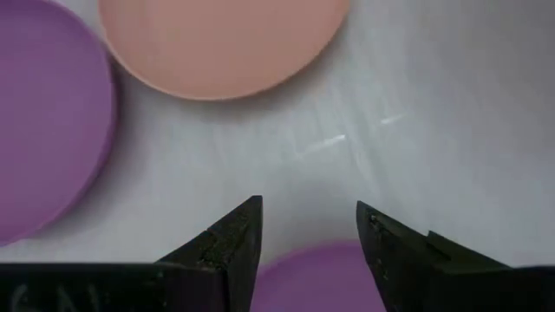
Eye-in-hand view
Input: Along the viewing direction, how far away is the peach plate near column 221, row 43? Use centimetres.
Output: Around 22.3 centimetres.
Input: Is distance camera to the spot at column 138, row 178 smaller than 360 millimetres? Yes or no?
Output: Yes.
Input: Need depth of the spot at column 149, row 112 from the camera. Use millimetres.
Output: Around 223 millimetres.
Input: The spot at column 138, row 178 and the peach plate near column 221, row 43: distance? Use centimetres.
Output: Around 12.4 centimetres.
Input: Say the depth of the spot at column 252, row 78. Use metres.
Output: Around 0.218 metres.
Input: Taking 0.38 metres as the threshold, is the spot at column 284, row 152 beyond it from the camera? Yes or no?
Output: No.
